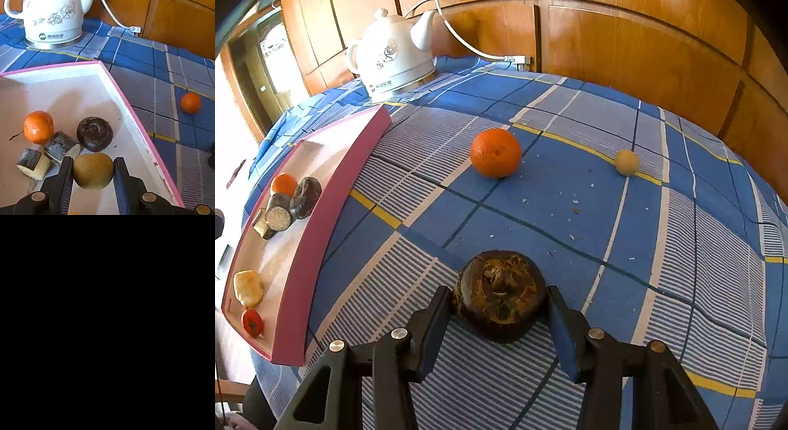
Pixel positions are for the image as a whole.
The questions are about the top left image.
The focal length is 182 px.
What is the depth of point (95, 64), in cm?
31.5
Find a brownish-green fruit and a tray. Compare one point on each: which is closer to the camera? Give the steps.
Brownish-green fruit: pixel (93, 170), depth ≈ 10.4 cm
Tray: pixel (121, 99), depth ≈ 26.1 cm
Comparison: 10.4 < 26.1
Closer: brownish-green fruit
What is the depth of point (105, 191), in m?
0.192
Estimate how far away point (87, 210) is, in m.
0.176
